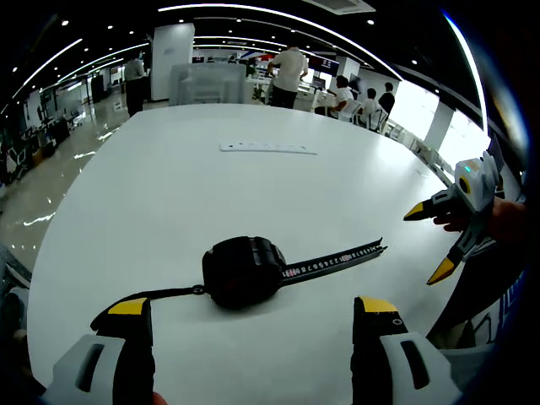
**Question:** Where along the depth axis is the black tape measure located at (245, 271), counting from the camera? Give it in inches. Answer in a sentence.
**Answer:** From the viewpoint of this photo, the black tape measure located at (245, 271) is 6.0in away.

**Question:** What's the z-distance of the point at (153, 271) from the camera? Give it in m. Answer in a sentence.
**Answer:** The distance from the camera to the point at (153, 271) is 0.202m.

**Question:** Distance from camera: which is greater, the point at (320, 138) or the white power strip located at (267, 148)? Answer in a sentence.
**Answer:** When the point at (320, 138) and the white power strip located at (267, 148) are compared by camera distance, the farther is the point at (320, 138).

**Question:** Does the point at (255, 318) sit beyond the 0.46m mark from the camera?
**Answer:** No

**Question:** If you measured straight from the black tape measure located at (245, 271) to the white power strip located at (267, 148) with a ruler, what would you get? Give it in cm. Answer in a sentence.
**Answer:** In the real scene, the black tape measure located at (245, 271) and the white power strip located at (267, 148) are separated by 41.4cm, point to point.

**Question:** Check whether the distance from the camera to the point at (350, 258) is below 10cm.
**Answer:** No

